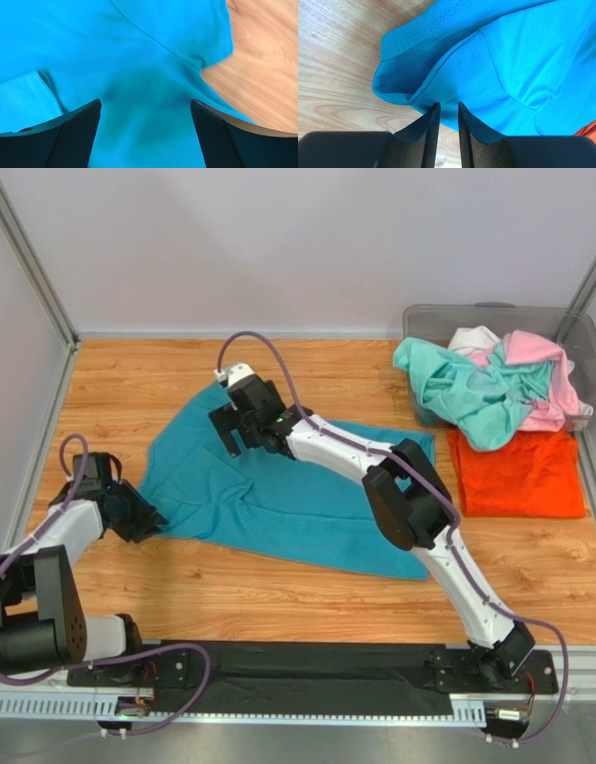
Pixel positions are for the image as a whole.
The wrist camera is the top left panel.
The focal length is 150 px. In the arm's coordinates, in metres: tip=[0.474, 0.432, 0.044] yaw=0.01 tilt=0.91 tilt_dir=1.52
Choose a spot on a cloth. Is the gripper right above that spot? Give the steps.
Cloth: at (139, 52)
Going straight down, the gripper lands at: (145, 99)
Offset right in the picture ≈ -0.006 m
Offset up in the picture ≈ 0.051 m
Picture right, in the arm's axes = (cos(yaw), sin(yaw)) = (cos(0.01), sin(0.01)) = (1.000, 0.010)
Picture up, in the arm's axes = (-sin(yaw), cos(yaw)) = (-0.010, 1.000)
Move = offset right · picture right + offset up · picture up = -0.006 · (1.000, 0.010) + 0.051 · (-0.010, 1.000) = (-0.007, 0.051) m
New position = tip + move = (0.474, 0.432) + (-0.007, 0.051) = (0.467, 0.483) m
Length of the move = √((-0.007)² + 0.051²) = 0.051 m
Lined up (within 0.02 m)? 0.051 ≥ 0.02, so no
